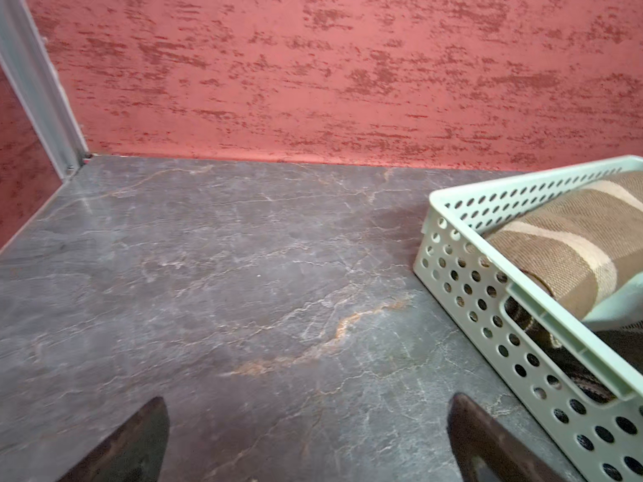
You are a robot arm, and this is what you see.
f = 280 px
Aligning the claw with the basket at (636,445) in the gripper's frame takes 6.7 inches to the right and 2.5 inches down.
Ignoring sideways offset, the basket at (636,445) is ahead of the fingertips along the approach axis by 1.0 inches.
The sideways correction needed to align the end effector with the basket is 6.7 inches to the right.
